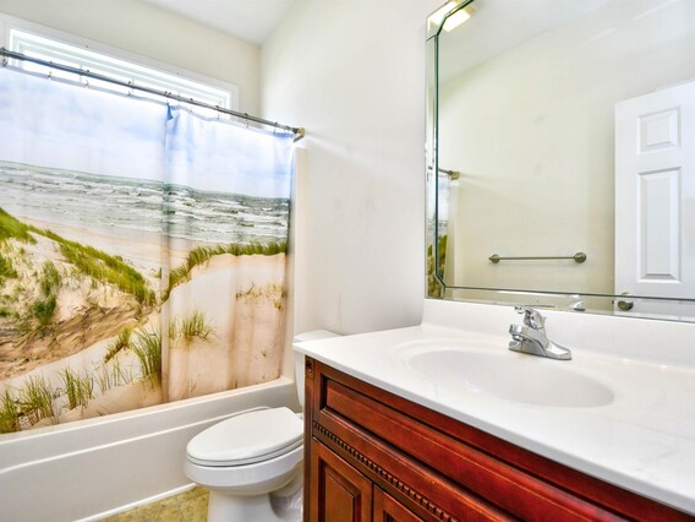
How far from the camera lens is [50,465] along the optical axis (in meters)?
1.39

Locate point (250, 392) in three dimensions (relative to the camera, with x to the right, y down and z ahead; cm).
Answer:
(-51, 70, 183)

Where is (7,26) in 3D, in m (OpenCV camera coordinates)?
(-1.73, -1.20, 1.82)

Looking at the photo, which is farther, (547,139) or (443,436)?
(547,139)

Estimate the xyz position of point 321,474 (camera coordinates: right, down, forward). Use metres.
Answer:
(-0.06, 0.53, 0.85)

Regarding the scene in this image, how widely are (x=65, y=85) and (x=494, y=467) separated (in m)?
2.09

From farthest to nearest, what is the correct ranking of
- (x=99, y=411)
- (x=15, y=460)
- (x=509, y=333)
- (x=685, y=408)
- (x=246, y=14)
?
1. (x=246, y=14)
2. (x=99, y=411)
3. (x=15, y=460)
4. (x=509, y=333)
5. (x=685, y=408)

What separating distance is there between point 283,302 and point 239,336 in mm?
307

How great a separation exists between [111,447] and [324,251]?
4.13 ft

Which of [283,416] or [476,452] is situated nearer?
[476,452]

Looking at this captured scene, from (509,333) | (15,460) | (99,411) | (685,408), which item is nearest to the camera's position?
(685,408)

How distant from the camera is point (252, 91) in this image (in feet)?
8.36

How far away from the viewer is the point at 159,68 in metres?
2.21

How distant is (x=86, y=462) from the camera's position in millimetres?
1451

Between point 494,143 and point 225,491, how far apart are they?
1484 millimetres

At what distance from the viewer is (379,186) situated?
1.46 meters

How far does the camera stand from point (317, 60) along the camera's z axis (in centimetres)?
186

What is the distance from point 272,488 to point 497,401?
103 centimetres

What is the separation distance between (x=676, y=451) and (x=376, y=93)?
1479 mm

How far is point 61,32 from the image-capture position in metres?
1.93

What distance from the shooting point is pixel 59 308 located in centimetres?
151

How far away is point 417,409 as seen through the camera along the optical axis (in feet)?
2.00

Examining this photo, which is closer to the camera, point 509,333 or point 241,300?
point 509,333
